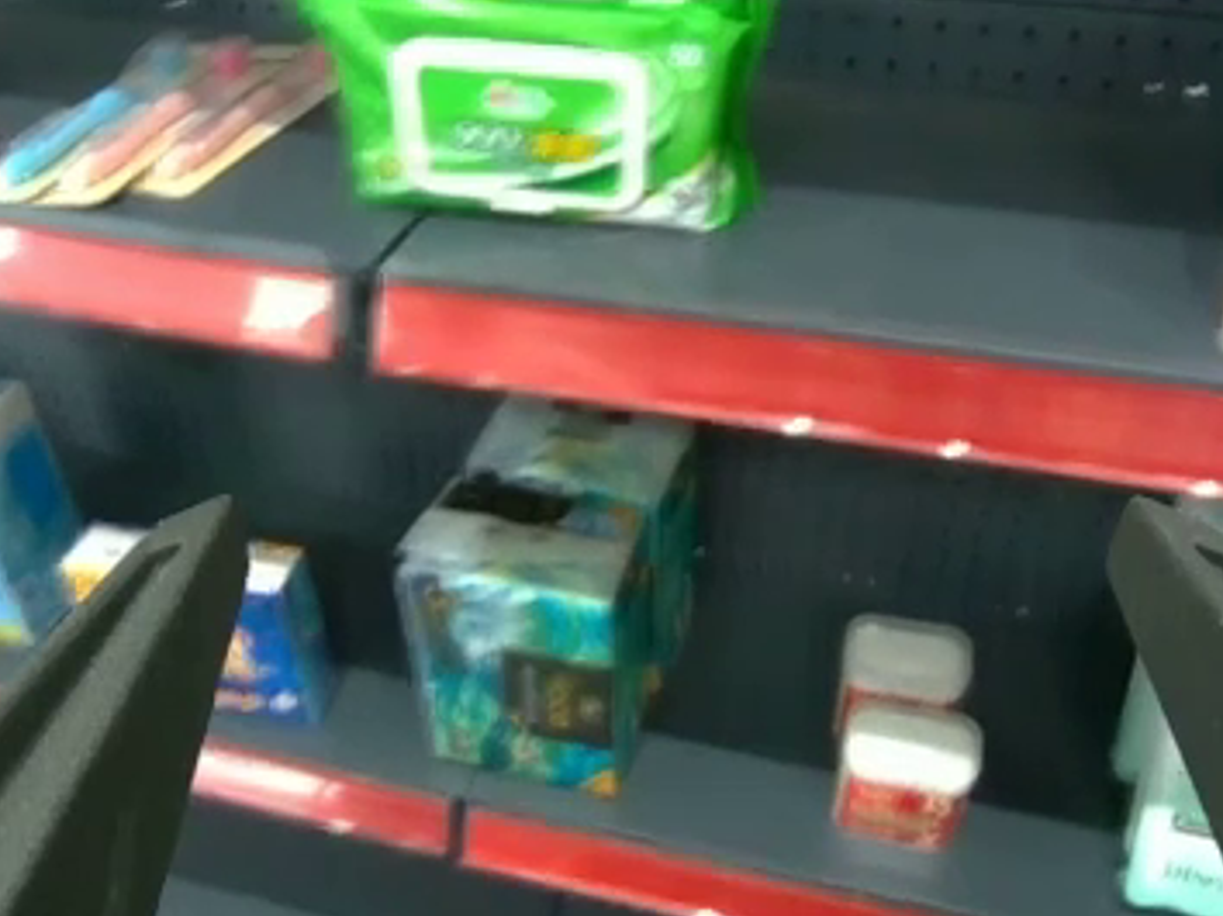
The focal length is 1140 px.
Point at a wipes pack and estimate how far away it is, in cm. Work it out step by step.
Location: (530, 88)
Edges: (339, 83), (742, 103)
Span in pixels = √((742 - 339)² + (103 - 83)²) = 403 px
Real span ≈ 18.5 cm
Distance from the camera = focal length × real span / span in pixels = 1140 × 18.5 / 403 = 52.3 cm
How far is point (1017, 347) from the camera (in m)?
0.457
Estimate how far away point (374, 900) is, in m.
1.086
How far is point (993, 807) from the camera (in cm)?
77.6
